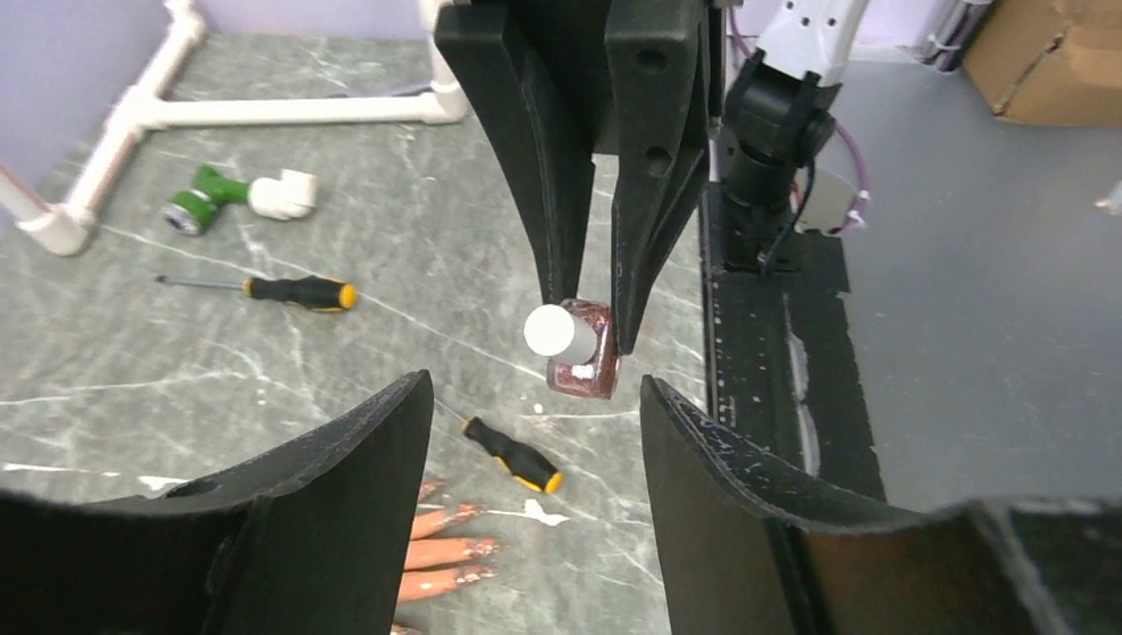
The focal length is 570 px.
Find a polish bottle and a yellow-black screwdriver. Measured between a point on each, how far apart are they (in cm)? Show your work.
Polish bottle: pixel (570, 336), depth ≈ 16.9 cm
Yellow-black screwdriver: pixel (520, 459), depth ≈ 41.2 cm
Difference across the image ≈ 10.0 cm
Depth difference = 41.2 − 16.9 = 24.3 cm
Total distance = √(difference across the image² + depth difference²) = √(10.0² + 24.3²) = 26.3 cm
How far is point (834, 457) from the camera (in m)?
0.43
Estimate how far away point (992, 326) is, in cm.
49.1
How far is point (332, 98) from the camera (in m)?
0.68
